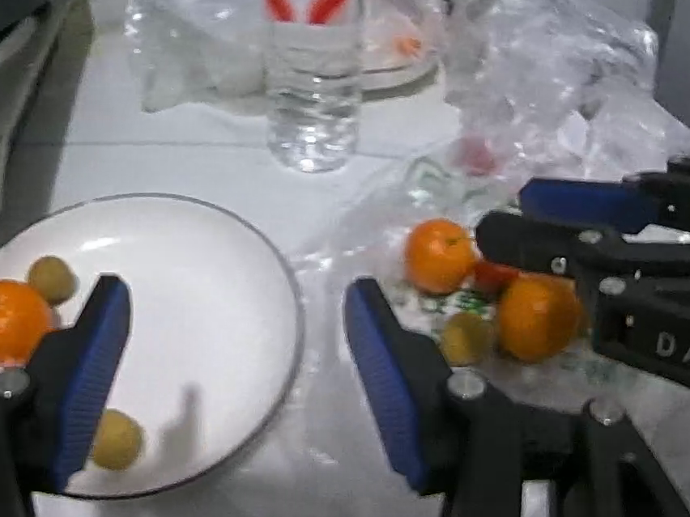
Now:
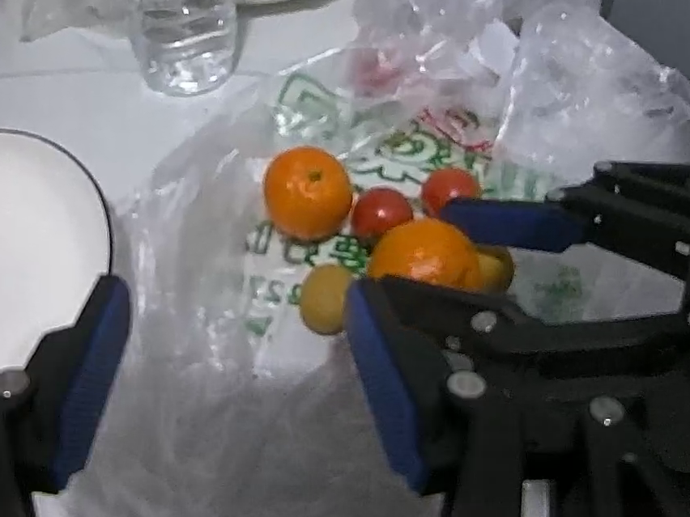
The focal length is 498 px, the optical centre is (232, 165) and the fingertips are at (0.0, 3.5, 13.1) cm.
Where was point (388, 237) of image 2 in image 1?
[510, 287]
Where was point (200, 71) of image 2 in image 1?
[323, 151]
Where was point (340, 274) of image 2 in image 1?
[471, 320]
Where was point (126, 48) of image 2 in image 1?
[261, 126]
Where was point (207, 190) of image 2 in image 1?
[349, 255]
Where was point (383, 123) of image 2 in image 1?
[491, 198]
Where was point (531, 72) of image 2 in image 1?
[601, 154]
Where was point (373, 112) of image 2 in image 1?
[483, 189]
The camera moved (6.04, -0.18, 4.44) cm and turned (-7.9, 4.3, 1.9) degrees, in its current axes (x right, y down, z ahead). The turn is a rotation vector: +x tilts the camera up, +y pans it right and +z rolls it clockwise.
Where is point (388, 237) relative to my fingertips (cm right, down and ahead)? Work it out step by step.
Match in image 1: (510, 287)
Lens distortion: too large to triangulate
Depth by eye ≈ 17.7 cm
Right of the camera ≈ 5.8 cm
Down from the camera ≈ 2.7 cm
Offset = (right, down, depth) − fingertips = (5.8, 2.7, 17.7) − (0.0, 3.5, 13.1) = (5.8, -0.8, 4.6) cm
Would closing now pinch that exact spot? no
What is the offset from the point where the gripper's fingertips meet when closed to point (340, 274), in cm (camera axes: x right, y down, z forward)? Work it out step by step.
Match in image 1: (471, 320)
Lens distortion: too large to triangulate
Depth by eye ≈ 18.2 cm
Right of the camera ≈ 4.1 cm
Down from the camera ≈ 4.1 cm
Offset = (right, down, depth) − fingertips = (4.1, 4.1, 18.2) − (0.0, 3.5, 13.1) = (4.1, 0.6, 5.1) cm
Would closing now pinch that exact spot? no
